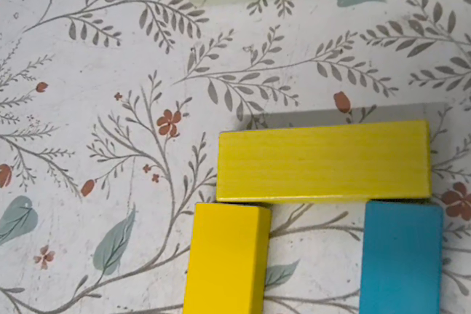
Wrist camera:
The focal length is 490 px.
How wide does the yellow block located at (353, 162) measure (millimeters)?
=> About 29 mm across.
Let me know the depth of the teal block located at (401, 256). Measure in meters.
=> Roughly 0.187 m from the viewpoint.
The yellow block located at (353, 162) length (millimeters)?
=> 89 mm or so.
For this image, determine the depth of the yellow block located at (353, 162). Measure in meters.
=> About 0.199 m.
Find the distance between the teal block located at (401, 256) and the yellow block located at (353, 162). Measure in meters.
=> Estimated: 0.039 m.
